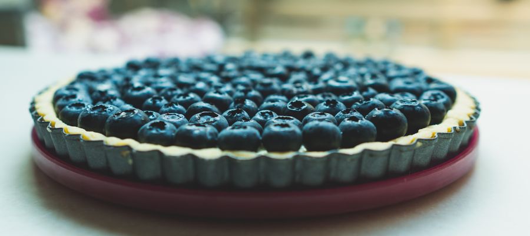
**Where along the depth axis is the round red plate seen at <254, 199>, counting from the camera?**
The depth of the round red plate seen at <254, 199> is 293 millimetres.

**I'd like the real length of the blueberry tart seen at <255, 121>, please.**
The object referred to as the blueberry tart seen at <255, 121> is roughly 212 millimetres long.

